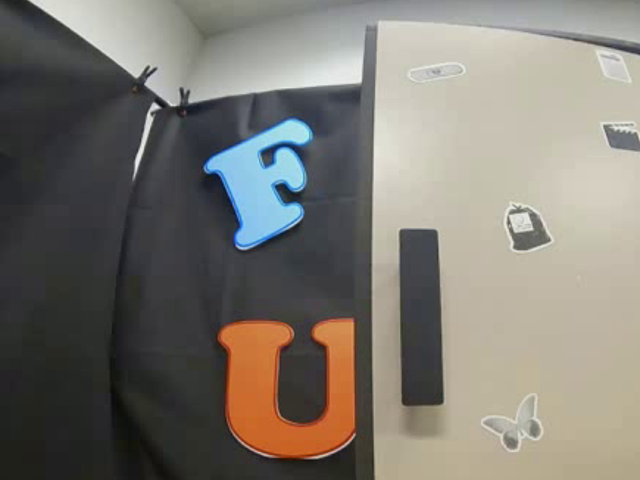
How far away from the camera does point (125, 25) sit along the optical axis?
1559mm

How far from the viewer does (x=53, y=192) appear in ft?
2.835

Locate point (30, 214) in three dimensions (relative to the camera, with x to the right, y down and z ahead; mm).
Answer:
(-572, -90, 806)

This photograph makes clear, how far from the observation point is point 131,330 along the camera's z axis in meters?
0.911

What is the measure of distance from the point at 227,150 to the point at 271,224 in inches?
10.42

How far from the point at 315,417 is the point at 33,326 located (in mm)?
567

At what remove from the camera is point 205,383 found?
0.839 meters

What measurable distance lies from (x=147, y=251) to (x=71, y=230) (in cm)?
18.2

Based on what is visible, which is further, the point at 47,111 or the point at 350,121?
the point at 350,121

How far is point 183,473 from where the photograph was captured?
768 mm

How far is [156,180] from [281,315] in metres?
0.500

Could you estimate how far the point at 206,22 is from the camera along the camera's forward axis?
6.490ft

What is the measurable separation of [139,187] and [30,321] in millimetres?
443

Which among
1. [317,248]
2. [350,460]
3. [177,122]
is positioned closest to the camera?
[350,460]

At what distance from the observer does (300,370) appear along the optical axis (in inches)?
31.76

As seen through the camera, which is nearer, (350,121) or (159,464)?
(159,464)

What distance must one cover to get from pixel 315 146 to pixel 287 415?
0.653 m

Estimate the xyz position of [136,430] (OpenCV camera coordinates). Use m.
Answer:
(-0.386, 0.401, 0.822)

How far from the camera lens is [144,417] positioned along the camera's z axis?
0.827m

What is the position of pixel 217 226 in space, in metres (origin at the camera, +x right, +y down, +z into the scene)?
(-0.224, -0.040, 1.012)

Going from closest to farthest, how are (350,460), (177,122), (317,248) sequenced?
(350,460) < (317,248) < (177,122)

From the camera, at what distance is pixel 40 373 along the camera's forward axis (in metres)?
0.738
